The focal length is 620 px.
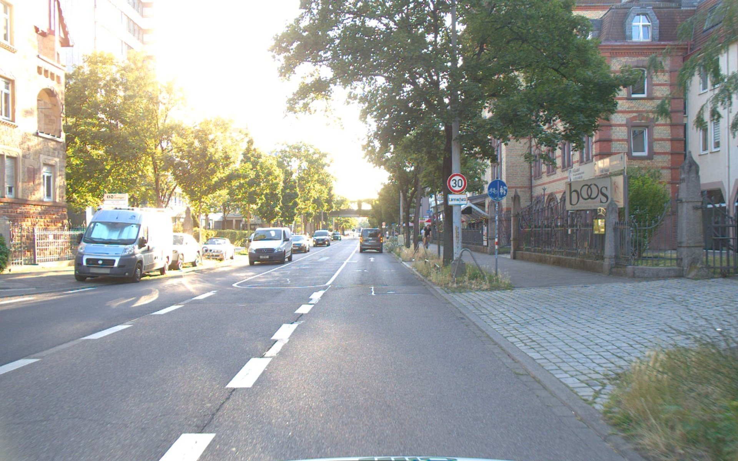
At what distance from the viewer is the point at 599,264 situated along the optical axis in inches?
726

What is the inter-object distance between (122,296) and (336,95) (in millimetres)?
12713

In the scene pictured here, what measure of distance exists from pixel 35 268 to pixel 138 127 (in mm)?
22934

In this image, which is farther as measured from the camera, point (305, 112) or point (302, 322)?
point (305, 112)

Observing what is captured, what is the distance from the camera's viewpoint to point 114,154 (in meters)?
43.1

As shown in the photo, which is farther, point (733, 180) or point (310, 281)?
point (733, 180)

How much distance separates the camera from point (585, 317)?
32.6ft

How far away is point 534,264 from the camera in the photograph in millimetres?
23060

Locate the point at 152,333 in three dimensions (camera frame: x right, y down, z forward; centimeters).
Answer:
(-340, 156, 947)

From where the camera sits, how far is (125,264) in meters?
20.8

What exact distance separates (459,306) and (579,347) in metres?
4.96

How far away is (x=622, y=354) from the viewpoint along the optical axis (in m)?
7.39

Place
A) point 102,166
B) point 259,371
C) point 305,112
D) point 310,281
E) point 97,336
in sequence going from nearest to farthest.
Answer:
point 259,371 → point 97,336 → point 310,281 → point 305,112 → point 102,166

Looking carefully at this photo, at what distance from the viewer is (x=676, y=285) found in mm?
13504

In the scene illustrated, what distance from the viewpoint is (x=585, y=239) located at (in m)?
19.9

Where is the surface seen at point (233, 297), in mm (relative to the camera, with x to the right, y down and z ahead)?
(-3378, 1610, 14795)

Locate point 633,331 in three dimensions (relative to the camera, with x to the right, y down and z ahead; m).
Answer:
(3.58, 1.38, 8.60)

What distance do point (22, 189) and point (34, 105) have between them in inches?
173

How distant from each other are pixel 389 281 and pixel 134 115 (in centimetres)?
3451

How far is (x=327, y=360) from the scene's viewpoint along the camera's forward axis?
7.37 meters

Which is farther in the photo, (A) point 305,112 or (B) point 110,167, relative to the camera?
(B) point 110,167

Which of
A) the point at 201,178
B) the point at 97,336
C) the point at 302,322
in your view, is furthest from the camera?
the point at 201,178

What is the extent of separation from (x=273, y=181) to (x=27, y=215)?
66.3 ft
